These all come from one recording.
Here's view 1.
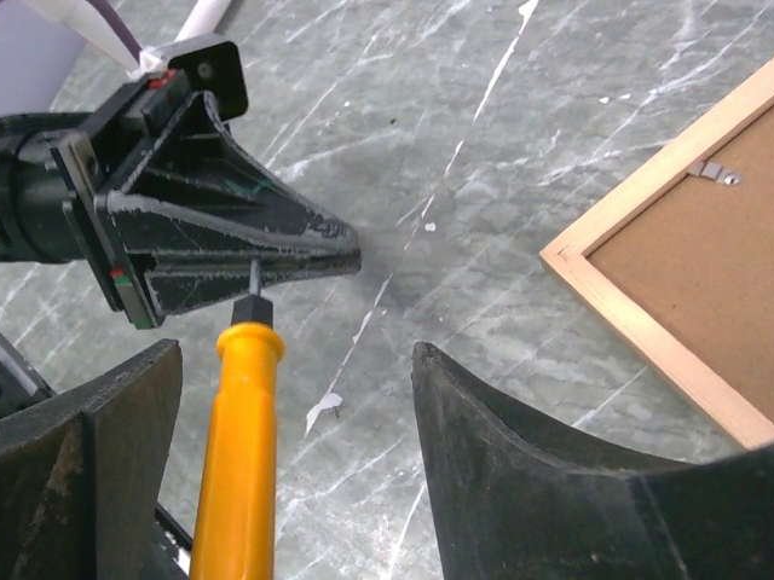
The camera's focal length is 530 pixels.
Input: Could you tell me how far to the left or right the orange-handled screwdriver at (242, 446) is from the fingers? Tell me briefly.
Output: Probably 1.0 cm left.
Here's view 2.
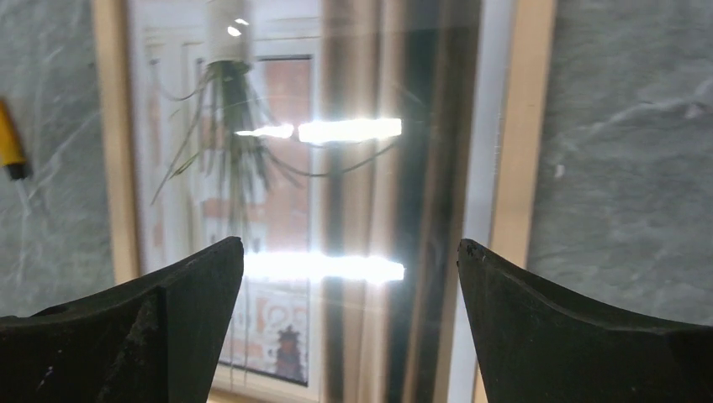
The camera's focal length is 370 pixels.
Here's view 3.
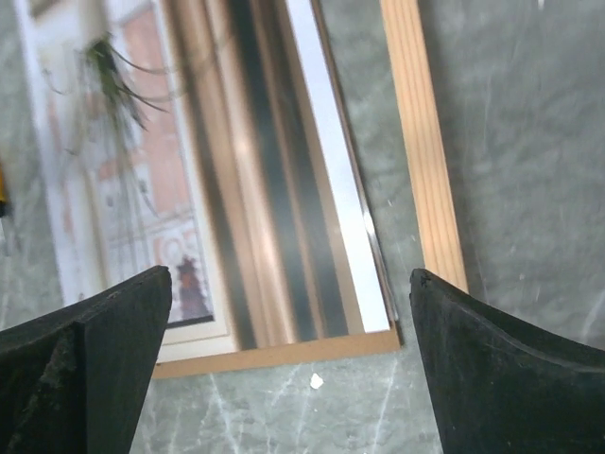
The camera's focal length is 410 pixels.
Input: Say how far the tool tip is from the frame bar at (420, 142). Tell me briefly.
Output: It's 12.3 cm.
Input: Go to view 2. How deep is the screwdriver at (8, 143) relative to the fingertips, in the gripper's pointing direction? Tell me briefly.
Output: About 19.2 cm.
